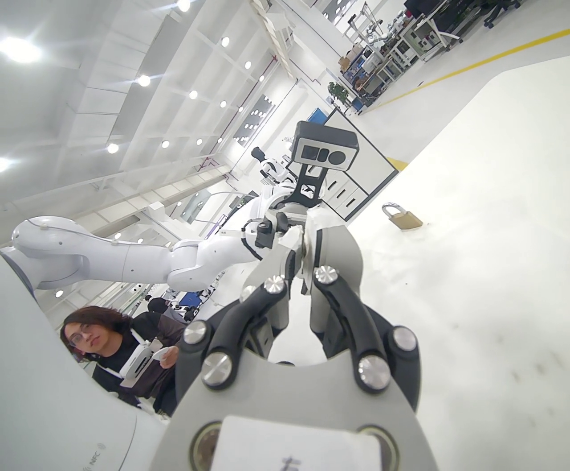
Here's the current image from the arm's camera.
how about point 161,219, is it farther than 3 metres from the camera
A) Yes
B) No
A
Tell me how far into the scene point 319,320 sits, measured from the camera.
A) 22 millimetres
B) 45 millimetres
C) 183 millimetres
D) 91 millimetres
D
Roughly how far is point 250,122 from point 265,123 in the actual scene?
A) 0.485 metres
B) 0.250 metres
A
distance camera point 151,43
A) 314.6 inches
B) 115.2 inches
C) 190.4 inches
B
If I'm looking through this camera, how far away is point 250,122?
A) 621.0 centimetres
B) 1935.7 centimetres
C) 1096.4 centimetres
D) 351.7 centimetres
A
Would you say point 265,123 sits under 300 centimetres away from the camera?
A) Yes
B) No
B
